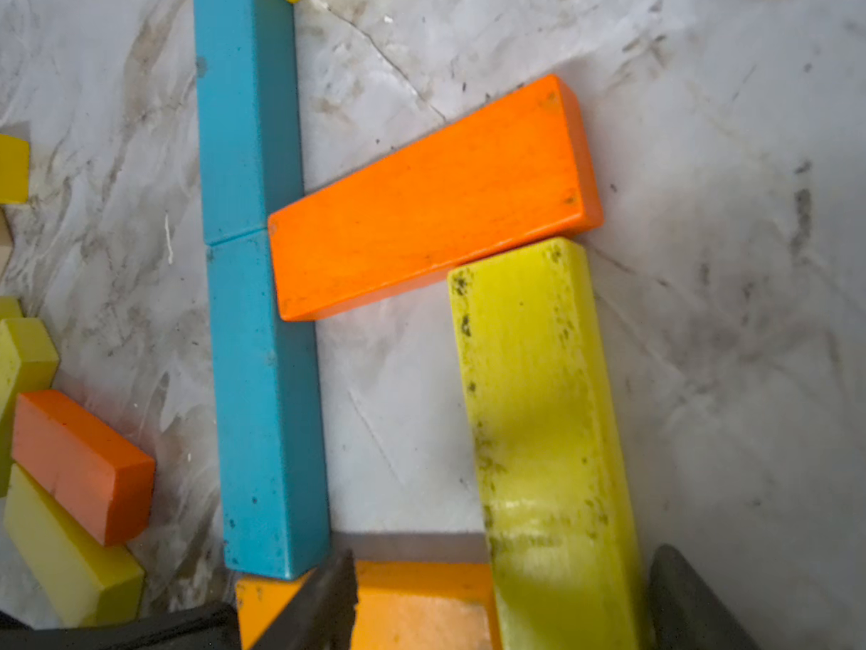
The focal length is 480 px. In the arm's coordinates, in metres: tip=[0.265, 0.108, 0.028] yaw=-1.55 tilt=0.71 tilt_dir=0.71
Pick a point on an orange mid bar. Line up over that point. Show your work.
Orange mid bar: pixel (492, 186)
Spot straight below the gripper: (508, 574)
Error right in the picture ≈ -0.002 m
Error up in the picture ≈ 0.074 m
Picture right, in the arm's axes = (cos(yaw), sin(yaw)) = (cos(-1.55), sin(-1.55)) = (0.021, -1.000)
Picture up, in the arm's axes = (-sin(yaw), cos(yaw)) = (1.000, 0.021)
Move = error right × picture right + error up × picture up = -0.002 × (0.021, -1.000) + 0.074 × (1.000, 0.021) = (0.074, 0.004) m
Goal = tip + move = (0.265, 0.108) + (0.074, 0.004) = (0.339, 0.112) m
Distance to move = √(0.074² + 0.004²) = 0.074 m
Already lined up (within 0.02 m)? 0.074 ≥ 0.02, so no
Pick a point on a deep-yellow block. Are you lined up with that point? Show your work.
Deep-yellow block: pixel (534, 372)
Spot straight below the gripper: (508, 574)
Error right in the picture ≈ 0.007 m
Error up in the picture ≈ 0.038 m
Picture right, in the arm's axes = (cos(yaw), sin(yaw)) = (cos(-1.55), sin(-1.55)) = (0.021, -1.000)
Picture up, in the arm's axes = (-sin(yaw), cos(yaw)) = (1.000, 0.021)
Move = error right × picture right + error up × picture up = 0.007 × (0.021, -1.000) + 0.038 × (1.000, 0.021) = (0.038, -0.006) m
Goal = tip + move = (0.265, 0.108) + (0.038, -0.006) = (0.303, 0.102) m
Distance to move = √(0.038² + (-0.006)²) = 0.038 m
Lined up (within 0.02 m)? 0.038 ≥ 0.02, so no
